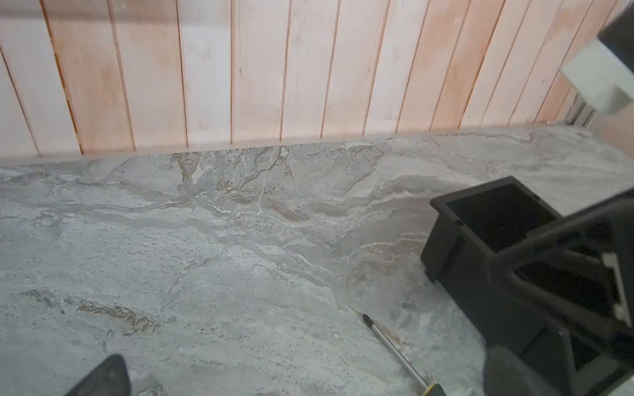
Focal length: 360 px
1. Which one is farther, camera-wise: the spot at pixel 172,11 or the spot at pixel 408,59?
the spot at pixel 408,59
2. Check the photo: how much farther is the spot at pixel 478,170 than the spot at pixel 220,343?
about 22.1 cm
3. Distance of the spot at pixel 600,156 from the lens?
about 60.1 cm
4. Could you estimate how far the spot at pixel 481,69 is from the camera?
about 59.4 cm
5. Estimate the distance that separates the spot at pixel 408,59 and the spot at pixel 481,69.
about 14.7 cm
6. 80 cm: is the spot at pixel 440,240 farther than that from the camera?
no
